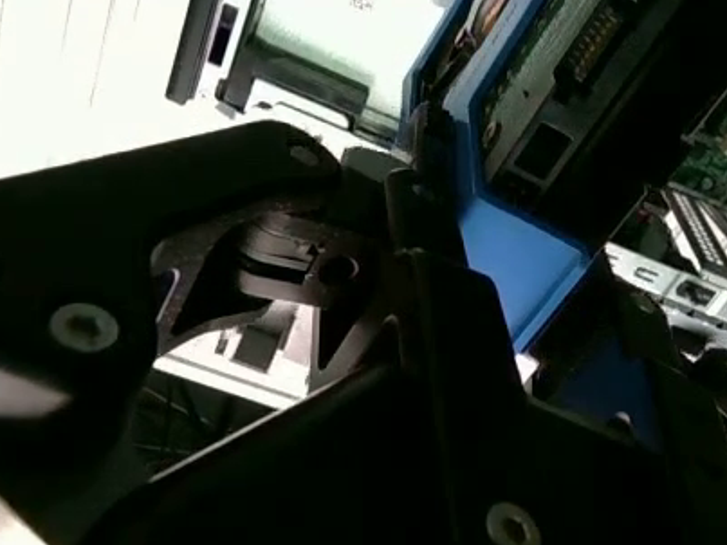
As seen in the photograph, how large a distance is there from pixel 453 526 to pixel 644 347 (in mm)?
59

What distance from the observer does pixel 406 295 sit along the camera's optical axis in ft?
0.306

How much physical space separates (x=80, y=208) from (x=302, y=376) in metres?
0.554

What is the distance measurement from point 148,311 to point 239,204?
24 millimetres

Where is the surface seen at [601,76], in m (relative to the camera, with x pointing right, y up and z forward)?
(0.041, 0.034, 0.117)

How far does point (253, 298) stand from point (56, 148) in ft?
1.550

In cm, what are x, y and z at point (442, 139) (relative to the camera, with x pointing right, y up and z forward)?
(1.6, 2.7, 14.6)

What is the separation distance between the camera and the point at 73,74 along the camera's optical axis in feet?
1.615

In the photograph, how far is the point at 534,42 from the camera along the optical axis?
139mm

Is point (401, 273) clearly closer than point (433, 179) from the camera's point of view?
Yes

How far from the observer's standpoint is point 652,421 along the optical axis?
0.093 m

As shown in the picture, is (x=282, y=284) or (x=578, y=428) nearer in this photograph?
(x=578, y=428)

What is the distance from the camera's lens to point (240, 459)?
7.1 centimetres

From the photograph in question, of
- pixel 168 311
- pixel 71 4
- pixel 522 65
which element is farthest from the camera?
pixel 71 4

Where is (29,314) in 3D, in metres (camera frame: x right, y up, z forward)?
(-0.031, -0.004, 0.071)

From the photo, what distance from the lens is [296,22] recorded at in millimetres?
294

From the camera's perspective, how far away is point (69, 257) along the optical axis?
7.8cm

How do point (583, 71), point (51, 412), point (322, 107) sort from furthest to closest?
point (322, 107)
point (583, 71)
point (51, 412)

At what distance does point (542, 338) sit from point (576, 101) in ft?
0.145

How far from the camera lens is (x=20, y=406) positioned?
0.225 feet

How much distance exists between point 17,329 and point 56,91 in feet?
1.583

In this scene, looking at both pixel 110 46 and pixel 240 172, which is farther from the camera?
pixel 110 46

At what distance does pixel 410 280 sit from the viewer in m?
0.094
